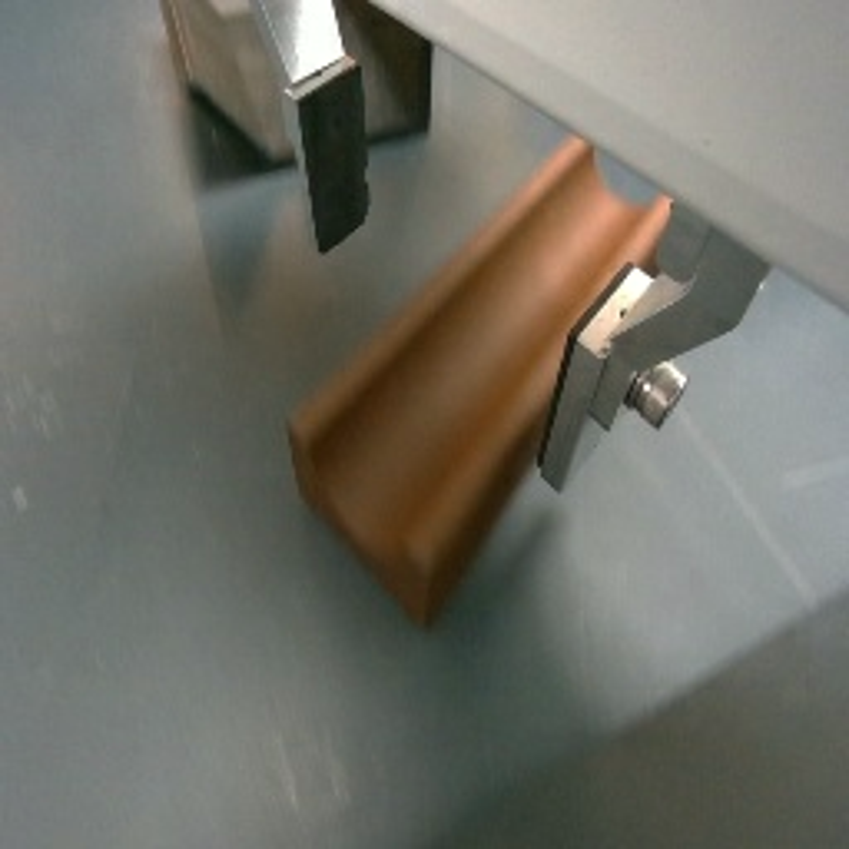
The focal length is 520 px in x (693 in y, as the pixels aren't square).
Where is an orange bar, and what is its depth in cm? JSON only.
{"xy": [416, 446], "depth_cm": 14.1}
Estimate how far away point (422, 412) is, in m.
0.14
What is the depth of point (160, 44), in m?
0.29
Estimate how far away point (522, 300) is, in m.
0.17
